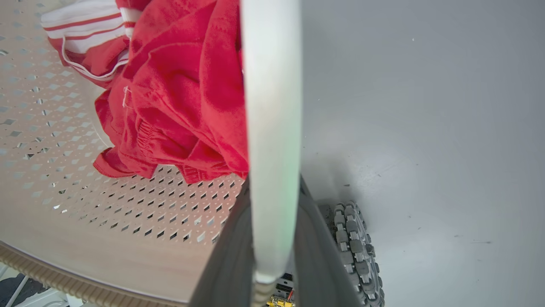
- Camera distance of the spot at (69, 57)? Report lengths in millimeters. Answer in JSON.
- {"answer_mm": 232}
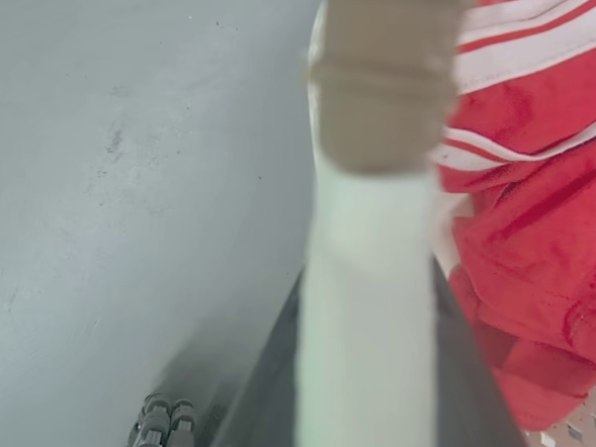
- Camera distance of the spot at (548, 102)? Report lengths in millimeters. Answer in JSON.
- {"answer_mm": 193}
